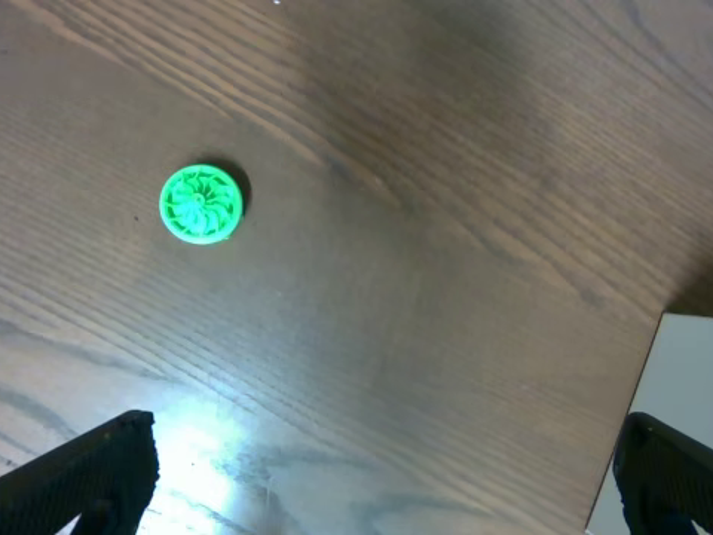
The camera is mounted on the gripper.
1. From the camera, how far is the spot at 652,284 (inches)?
15 in
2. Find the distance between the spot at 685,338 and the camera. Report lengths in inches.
14 in
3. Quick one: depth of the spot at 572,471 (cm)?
37 cm
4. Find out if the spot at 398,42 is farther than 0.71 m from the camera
No
